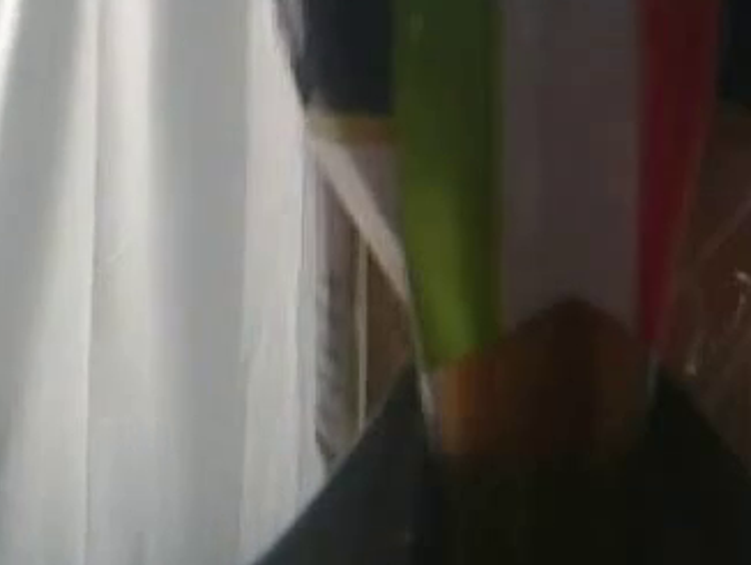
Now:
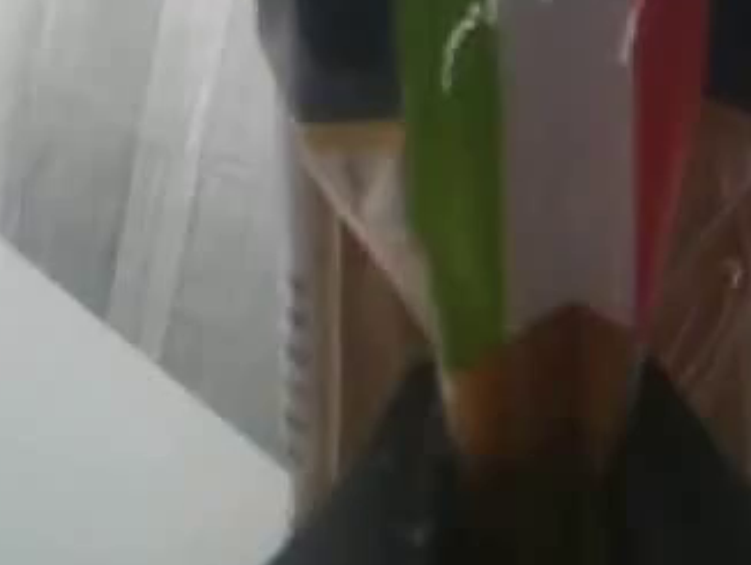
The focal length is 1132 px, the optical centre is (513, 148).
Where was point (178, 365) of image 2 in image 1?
out of view
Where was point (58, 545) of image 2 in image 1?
out of view
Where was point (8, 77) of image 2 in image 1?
out of view
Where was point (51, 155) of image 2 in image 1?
out of view
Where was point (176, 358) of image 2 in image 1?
out of view
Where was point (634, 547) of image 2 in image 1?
on the gripper
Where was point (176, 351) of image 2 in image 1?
out of view
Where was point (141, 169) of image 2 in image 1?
out of view
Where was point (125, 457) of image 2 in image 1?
out of view
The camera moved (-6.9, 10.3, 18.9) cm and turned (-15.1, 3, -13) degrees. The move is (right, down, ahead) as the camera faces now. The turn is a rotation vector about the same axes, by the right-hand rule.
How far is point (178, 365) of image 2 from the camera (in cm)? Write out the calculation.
Match in image 1: out of view, so can't triangulate
Depth ≈ 77.3 cm
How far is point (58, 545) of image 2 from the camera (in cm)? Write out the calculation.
Match in image 1: out of view, so can't triangulate
Depth ≈ 49.3 cm
